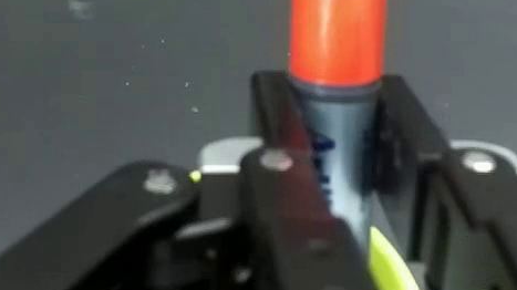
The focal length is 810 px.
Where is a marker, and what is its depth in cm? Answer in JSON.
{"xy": [339, 59], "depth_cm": 15.7}
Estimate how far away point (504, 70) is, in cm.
36.3
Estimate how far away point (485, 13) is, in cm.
38.3
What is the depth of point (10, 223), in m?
0.29
